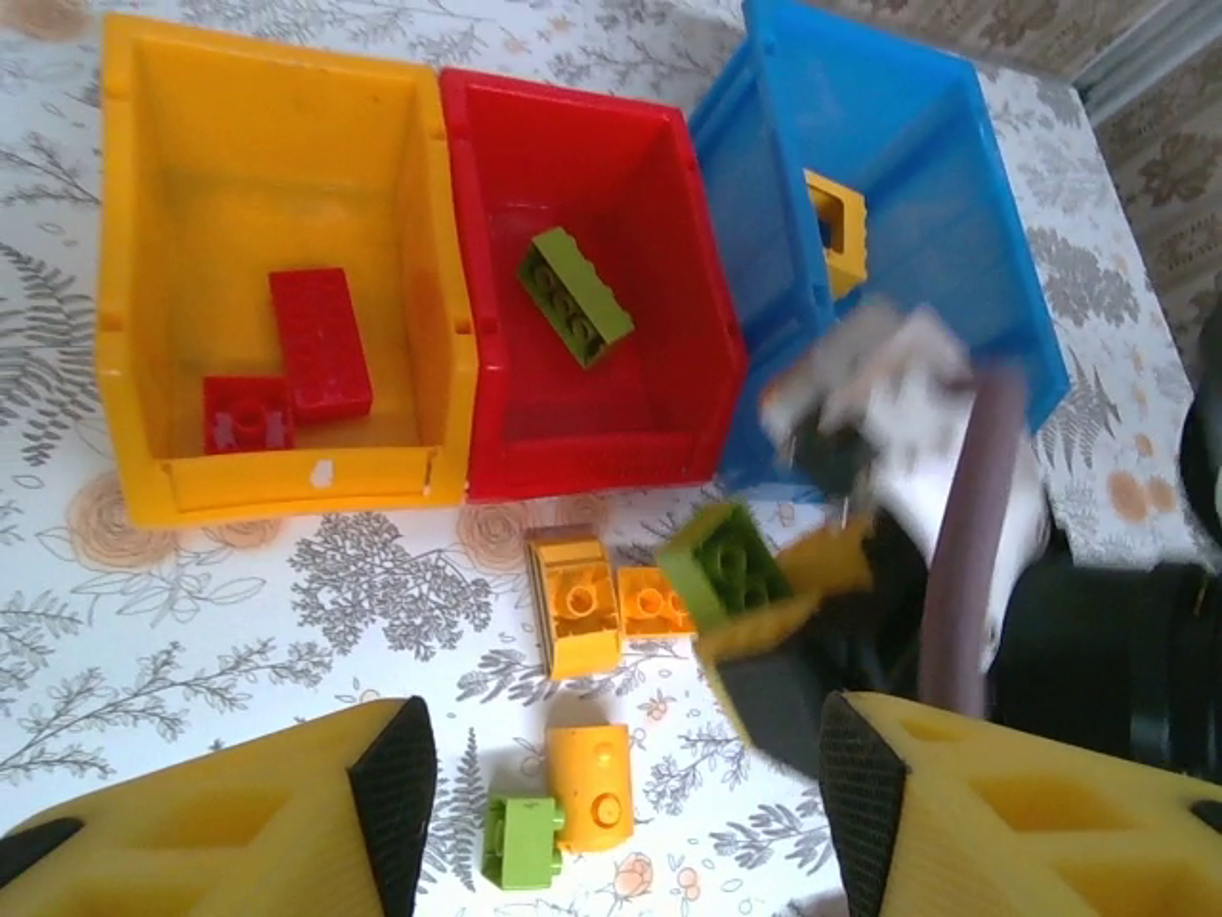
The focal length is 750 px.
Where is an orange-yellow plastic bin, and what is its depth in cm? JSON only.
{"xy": [260, 157], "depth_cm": 33.1}
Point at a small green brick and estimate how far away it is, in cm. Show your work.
Position in the image: (718, 564)
Edges: (678, 591), (764, 542)
Size in pixels = sqrt((764 - 678)**2 + (591 - 542)**2) = 99 px
Actual size ~ 3.5 cm
Depth = focal length * actual size / size in pixels = 750 * 3.5 / 99 = 26.5 cm
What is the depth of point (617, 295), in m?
0.406
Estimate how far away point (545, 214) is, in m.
0.405
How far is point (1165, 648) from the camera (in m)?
0.150
